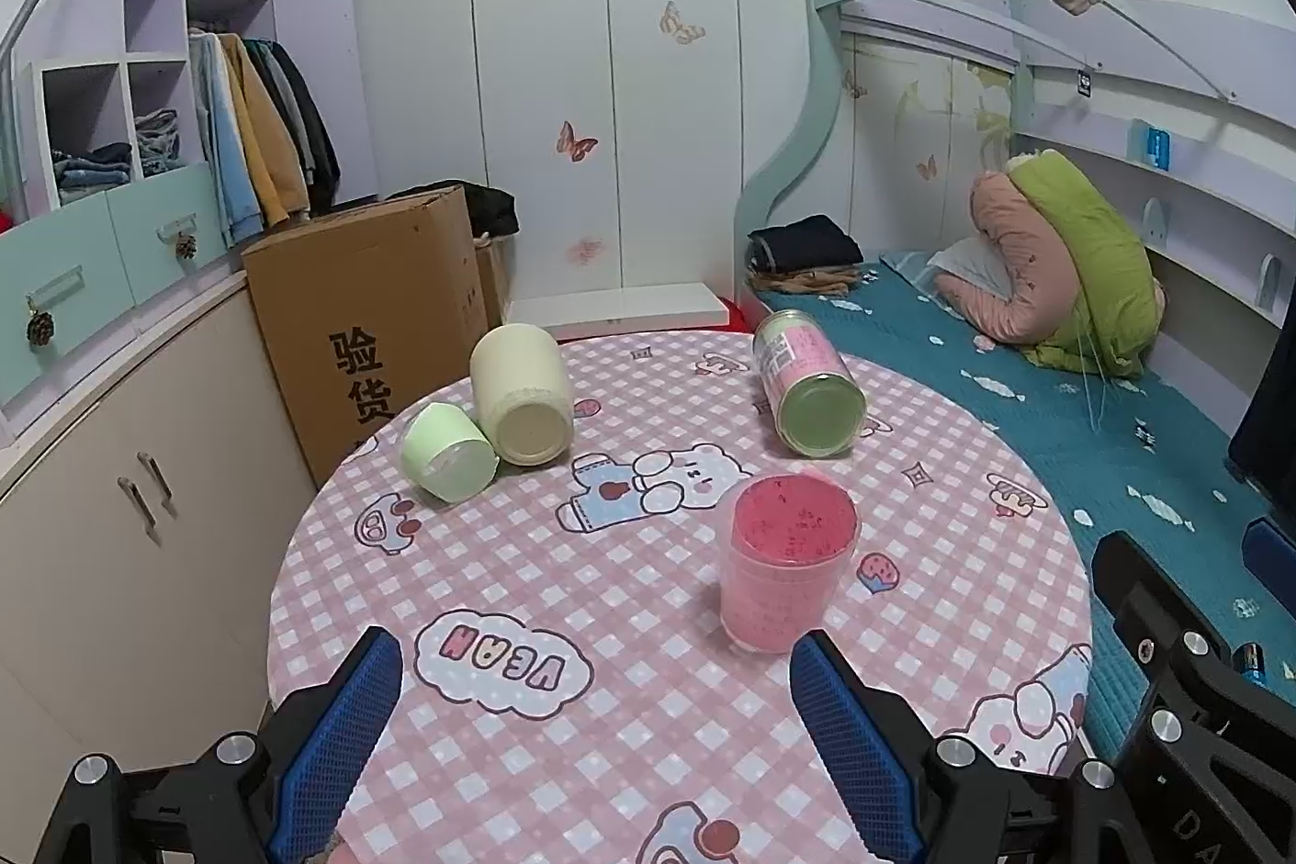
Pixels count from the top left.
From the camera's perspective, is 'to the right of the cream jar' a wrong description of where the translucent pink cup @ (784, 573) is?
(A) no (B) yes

A

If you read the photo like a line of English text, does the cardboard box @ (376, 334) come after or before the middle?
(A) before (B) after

A

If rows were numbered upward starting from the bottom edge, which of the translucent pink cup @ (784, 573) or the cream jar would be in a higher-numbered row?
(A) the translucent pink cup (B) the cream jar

B

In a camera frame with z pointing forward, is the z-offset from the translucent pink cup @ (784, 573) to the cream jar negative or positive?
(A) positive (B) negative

A

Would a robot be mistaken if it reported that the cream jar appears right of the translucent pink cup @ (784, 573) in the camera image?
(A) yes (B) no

A

